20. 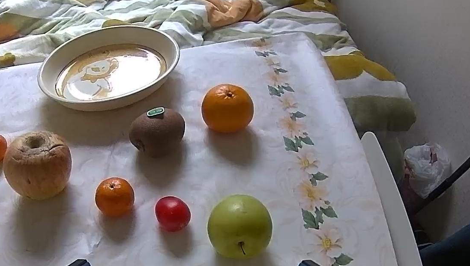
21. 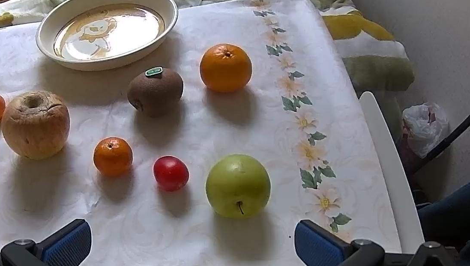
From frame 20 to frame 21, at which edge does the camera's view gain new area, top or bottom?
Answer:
Bottom.
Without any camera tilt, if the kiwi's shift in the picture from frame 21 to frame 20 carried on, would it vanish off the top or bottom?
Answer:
Bottom.
